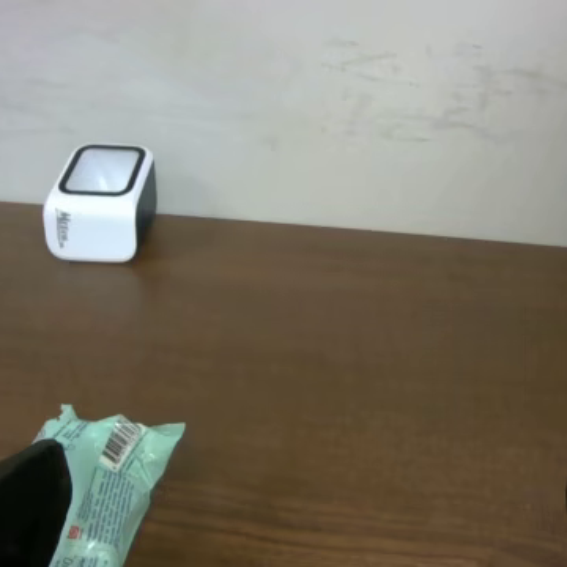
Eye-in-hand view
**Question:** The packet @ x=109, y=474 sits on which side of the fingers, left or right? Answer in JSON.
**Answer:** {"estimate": "left"}

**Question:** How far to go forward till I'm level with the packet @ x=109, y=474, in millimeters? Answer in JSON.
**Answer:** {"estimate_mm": 116}

